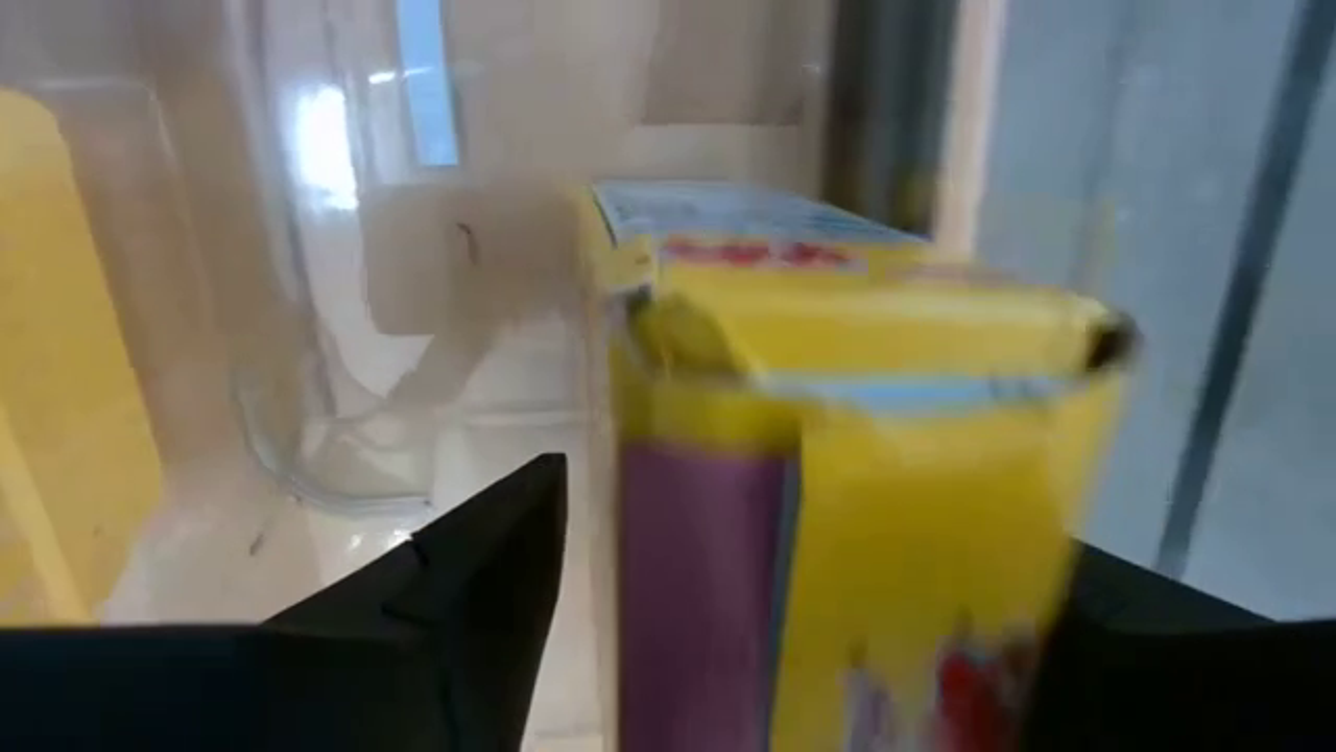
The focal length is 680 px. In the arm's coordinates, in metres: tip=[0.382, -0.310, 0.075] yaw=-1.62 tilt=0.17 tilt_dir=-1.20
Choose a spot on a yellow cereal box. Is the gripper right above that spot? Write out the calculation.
Yellow cereal box: pixel (877, 481)
Where the gripper would land: (656, 364)
Gap right in the image ≈ -0.004 m
Gap up in the image ≈ 0.028 m, ignoring height (the point only appears below the landing spot because of the viewpoint)
Image right, in the arm's axes = (cos(yaw), sin(yaw)) = (cos(-1.62), sin(-1.62)) = (-0.049, -0.999)
Image up, in the arm's axes = (-sin(yaw), cos(yaw)) = (0.999, -0.049)
Move = gap right * image right + gap up * image up = -0.004 * (-0.049, -0.999) + 0.028 * (0.999, -0.049) = (0.028, 0.003) m
Goal = tip + move = (0.382, -0.310) + (0.028, 0.003) = (0.410, -0.307) m
Distance to move = sqrt(0.028^2 + 0.003^2) = 0.028 m
Lined up (within 0.02 m)? 0.028 >= 0.02, so no
